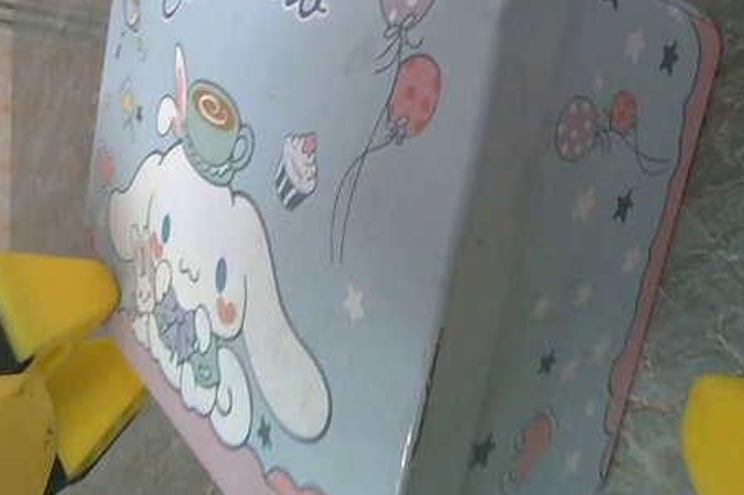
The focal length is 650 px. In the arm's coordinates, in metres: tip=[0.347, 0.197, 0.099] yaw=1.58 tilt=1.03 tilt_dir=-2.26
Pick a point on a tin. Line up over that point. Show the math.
Tin: pixel (374, 201)
Spot straight below the gripper: (438, 392)
Offset right in the image ~ -0.008 m
Offset up in the image ~ 0.030 m
Image right, in the arm's axes = (cos(yaw), sin(yaw)) = (cos(1.58), sin(1.58)) = (-0.009, 1.000)
Image up, in the arm's axes = (-sin(yaw), cos(yaw)) = (-1.000, -0.009)
Move = offset right * image right + offset up * image up = -0.008 * (-0.009, 1.000) + 0.030 * (-1.000, -0.009) = (-0.030, -0.008) m
Goal = tip + move = (0.347, 0.197) + (-0.030, -0.008) = (0.317, 0.189) m
Length of the move = sqrt((-0.030)**2 + (-0.008)**2) = 0.031 m
Lined up before moving (within 0.02 m)? 0.031 >= 0.02, so no
